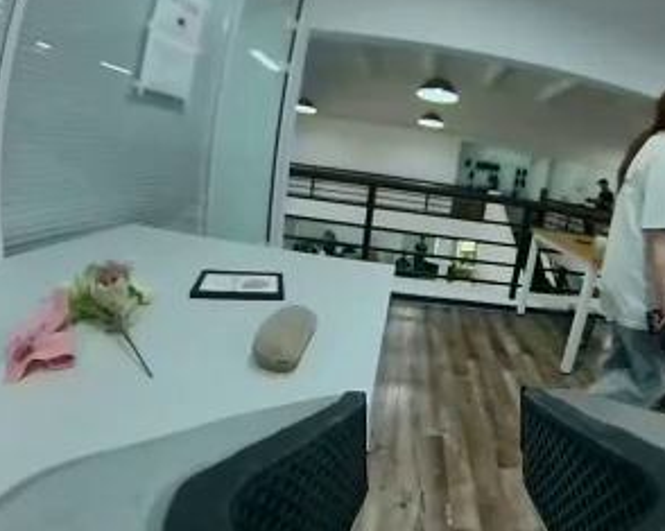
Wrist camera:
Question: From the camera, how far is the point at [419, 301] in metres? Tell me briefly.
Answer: Looks like 2.76 m.

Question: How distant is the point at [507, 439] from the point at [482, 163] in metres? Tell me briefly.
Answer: I get 3.63 m.

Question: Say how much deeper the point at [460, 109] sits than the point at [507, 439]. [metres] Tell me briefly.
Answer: It's 2.60 m farther away.

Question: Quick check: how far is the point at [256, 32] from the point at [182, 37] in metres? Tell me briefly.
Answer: Close to 0.79 m.

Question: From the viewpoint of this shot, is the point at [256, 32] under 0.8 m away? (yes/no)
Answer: No

